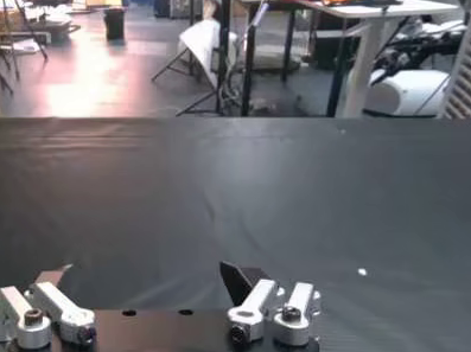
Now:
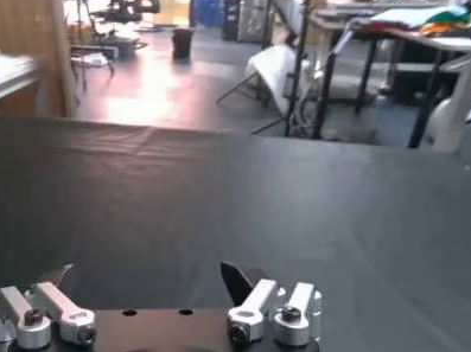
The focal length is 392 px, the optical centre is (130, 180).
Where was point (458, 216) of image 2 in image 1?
[327, 179]
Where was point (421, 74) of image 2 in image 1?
[335, 40]
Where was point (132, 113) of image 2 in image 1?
[68, 99]
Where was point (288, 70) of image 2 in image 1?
[214, 45]
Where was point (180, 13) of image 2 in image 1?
out of view
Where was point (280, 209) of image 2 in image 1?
[168, 190]
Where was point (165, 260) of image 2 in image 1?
[49, 255]
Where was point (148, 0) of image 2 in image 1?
out of view
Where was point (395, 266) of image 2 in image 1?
[265, 234]
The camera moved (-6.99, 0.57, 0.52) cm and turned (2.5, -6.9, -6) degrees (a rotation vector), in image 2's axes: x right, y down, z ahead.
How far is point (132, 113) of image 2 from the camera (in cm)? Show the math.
Same point in image 1: (68, 99)
Lens distortion: small
Without the rotation = (68, 99) rotated by (-2.5, 6.9, 6) degrees = (124, 114)
Parallax in x = 124 − 132 = -8 px, too small to triangulate
Estimated depth ≈ 328.0 cm
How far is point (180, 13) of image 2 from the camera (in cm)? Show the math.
Same point in image 1: out of view, so can't triangulate
Estimated depth ≈ 621.5 cm
